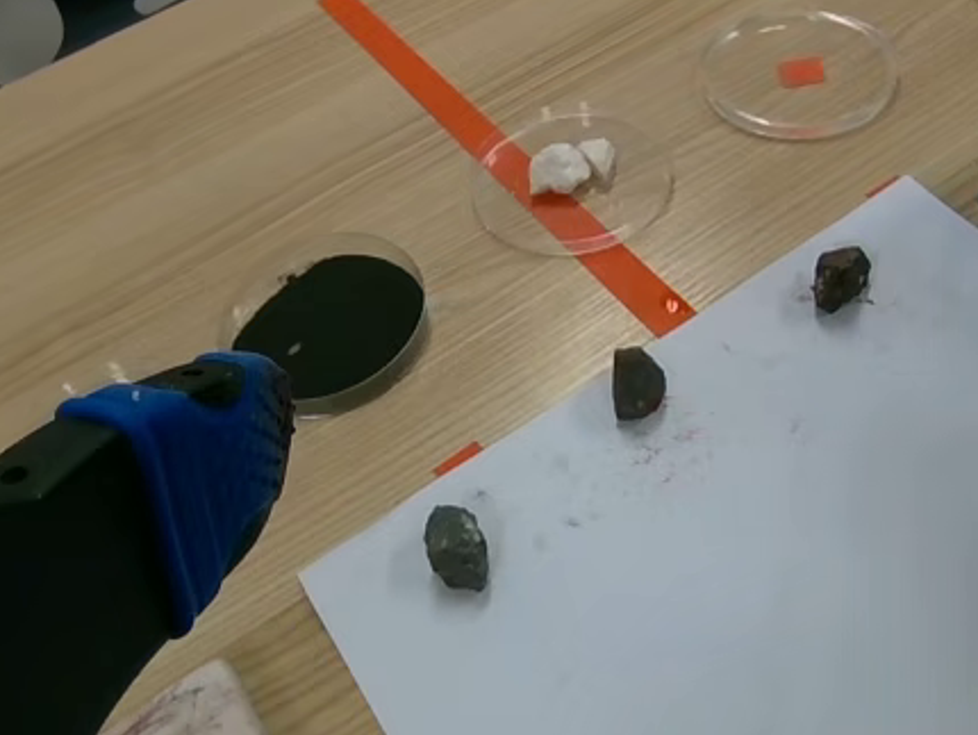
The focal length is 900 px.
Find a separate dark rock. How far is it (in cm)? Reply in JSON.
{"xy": [453, 535], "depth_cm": 29.4}
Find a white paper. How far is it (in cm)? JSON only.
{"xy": [756, 676], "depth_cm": 27.5}
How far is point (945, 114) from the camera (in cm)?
40.4
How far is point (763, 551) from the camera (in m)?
0.297
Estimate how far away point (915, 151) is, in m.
0.393
